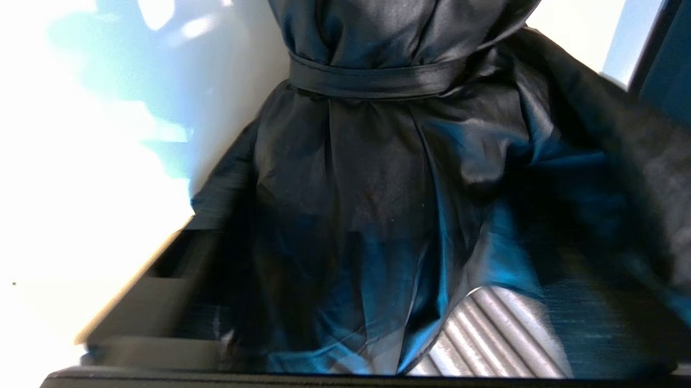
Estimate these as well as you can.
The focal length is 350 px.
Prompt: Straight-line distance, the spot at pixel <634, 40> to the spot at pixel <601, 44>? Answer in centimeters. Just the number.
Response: 3.5

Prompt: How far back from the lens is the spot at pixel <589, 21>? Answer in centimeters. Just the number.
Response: 17.8

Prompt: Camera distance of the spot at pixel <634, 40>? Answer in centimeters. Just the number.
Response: 20.9

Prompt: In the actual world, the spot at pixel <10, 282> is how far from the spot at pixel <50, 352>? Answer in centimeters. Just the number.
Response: 5.8

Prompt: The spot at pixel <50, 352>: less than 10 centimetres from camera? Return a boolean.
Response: false

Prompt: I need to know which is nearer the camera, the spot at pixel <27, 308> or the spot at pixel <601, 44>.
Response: spot at pixel <601, 44>

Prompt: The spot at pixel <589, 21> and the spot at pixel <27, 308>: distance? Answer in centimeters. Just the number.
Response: 39.1

